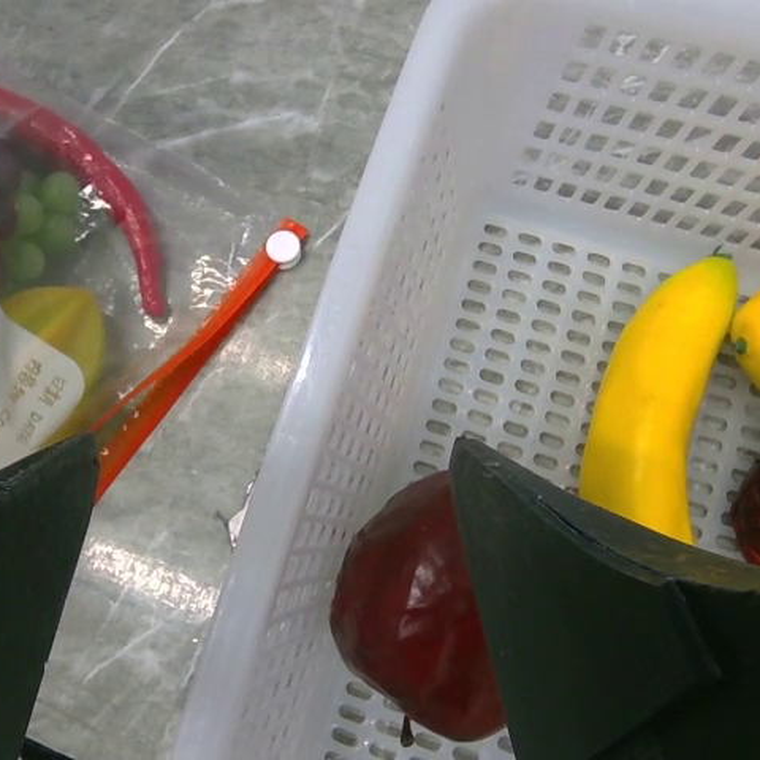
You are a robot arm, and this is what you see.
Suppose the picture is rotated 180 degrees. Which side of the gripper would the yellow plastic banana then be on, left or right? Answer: left
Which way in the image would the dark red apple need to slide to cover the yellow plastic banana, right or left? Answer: right
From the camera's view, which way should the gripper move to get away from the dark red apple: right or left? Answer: left
